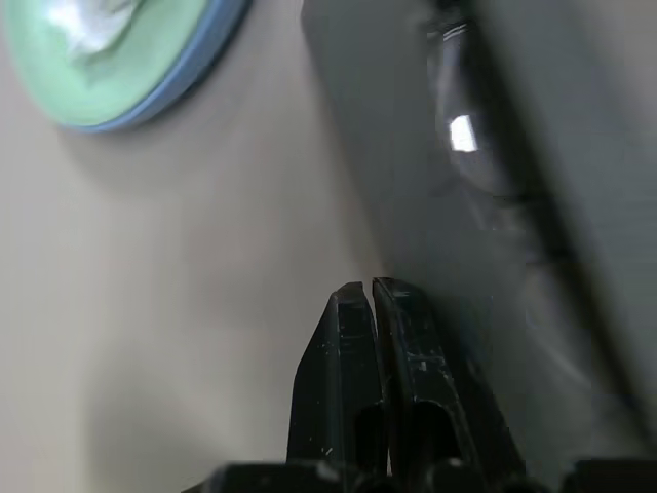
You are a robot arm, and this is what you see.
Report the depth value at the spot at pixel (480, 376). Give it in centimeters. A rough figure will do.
Approx. 7 centimeters
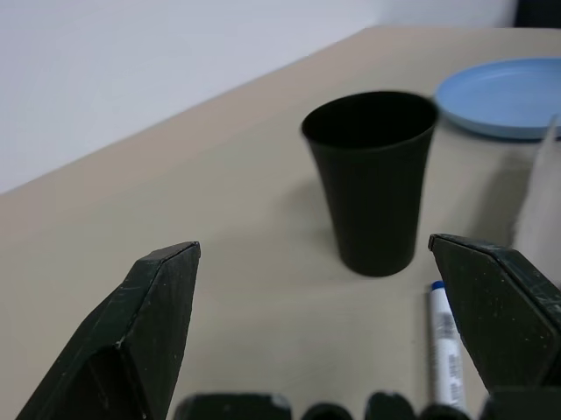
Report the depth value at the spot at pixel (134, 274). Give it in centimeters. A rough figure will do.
Approx. 7 centimeters
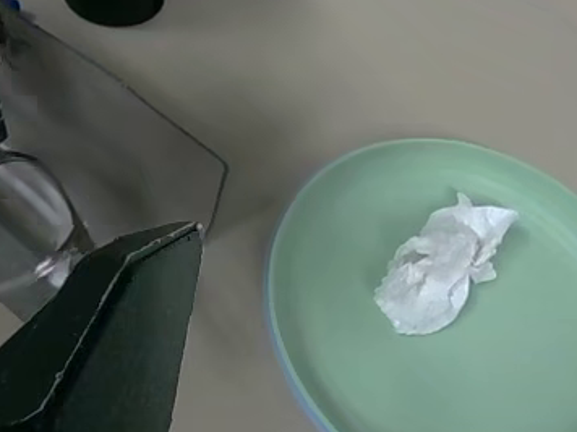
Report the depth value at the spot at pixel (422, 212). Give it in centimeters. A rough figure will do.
Approx. 33 centimeters
